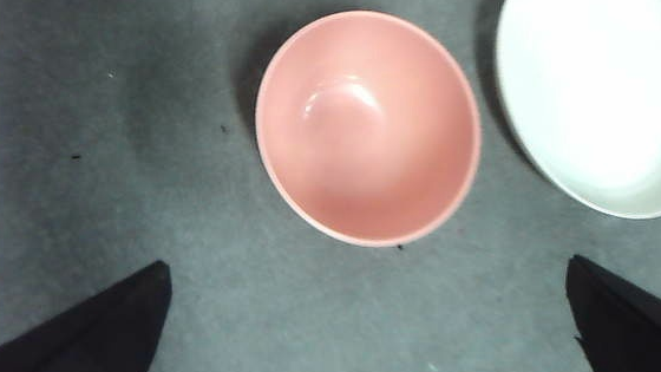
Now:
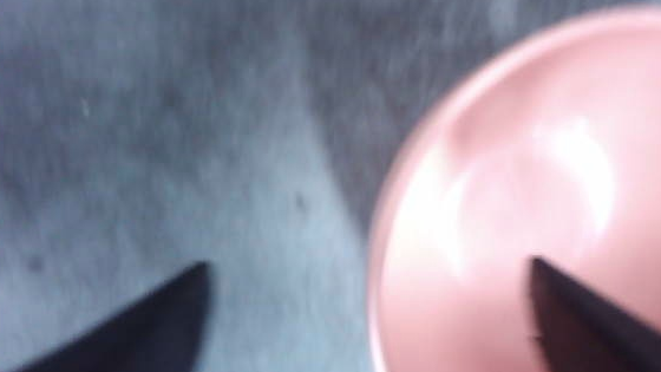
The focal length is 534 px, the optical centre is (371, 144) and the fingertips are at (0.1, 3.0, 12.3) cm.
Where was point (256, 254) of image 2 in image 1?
[198, 155]
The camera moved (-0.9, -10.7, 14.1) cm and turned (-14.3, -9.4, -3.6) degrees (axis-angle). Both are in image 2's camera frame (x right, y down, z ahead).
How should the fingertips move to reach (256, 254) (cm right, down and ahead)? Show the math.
Same point in image 1: (198, 155)
Lens distortion: small
Corrected for the turn = (198, 155) rotated by (14.3, 9.4, 3.6) degrees = (291, 13)
Shift in y = 13 - 254 = -241 px
Pixels from centre = 13 - 144 = -131 px
Depth = (focal length * move down - pixels from centre * move ahead) / shift = (534 * (-10.7) - (-131) * 14.1) / (-241) = (-5713.8 - (-1847.1)) / (-241) = -3866.7 / (-241) = 16.0 cm
Right of the camera = (x - centre x) * depth / focal length = (256 - 371) * 16.0 / 534 = -3.4 cm
Down from the camera = (y - centre y) * depth / focal length = (254 - 144) * 16.0 / 534 = 3.3 cm
From the fingertips = (right, down, depth) - fingertips = (-3.4, 3.3, 16.0) - (0.1, 3.0, 12.3) = (-3.5, 0.3, 3.7) cm
Would closing now pinch that exact spot? no
